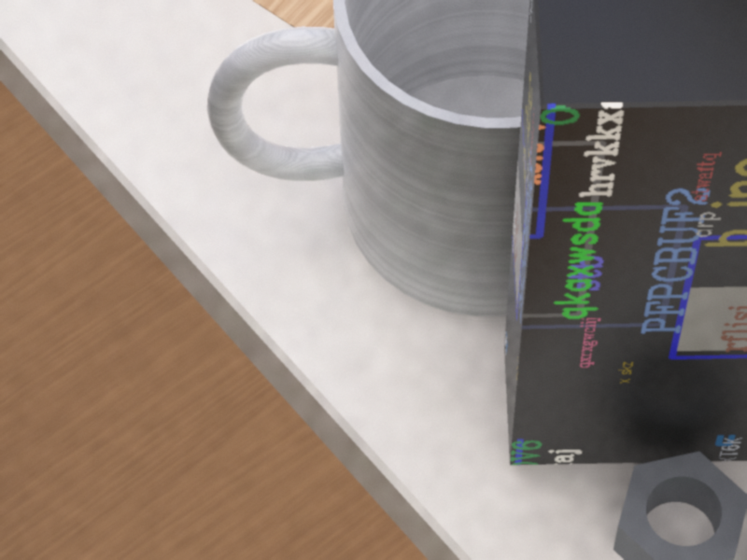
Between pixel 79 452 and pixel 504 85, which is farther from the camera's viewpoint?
pixel 79 452

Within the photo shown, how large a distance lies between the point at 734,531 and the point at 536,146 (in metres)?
0.160

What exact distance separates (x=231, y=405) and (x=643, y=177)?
1.047 metres

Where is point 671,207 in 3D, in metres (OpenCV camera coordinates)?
(0.068, -0.016, 0.514)

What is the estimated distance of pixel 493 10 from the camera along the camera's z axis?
66.6cm

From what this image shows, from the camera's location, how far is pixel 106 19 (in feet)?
2.343

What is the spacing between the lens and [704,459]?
0.616 m

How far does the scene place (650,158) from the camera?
1.626 feet

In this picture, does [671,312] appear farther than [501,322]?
No

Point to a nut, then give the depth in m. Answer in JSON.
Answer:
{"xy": [683, 487], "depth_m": 0.620}

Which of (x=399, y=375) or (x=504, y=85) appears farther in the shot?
(x=504, y=85)

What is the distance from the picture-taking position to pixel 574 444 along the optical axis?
0.622 metres

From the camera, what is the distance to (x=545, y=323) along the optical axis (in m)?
0.561

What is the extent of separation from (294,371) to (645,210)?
0.167m

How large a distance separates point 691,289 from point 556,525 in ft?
0.347

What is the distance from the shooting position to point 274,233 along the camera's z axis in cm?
67.4

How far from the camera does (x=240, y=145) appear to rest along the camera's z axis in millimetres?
637

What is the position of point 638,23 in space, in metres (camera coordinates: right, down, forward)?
(0.057, -0.055, 0.488)
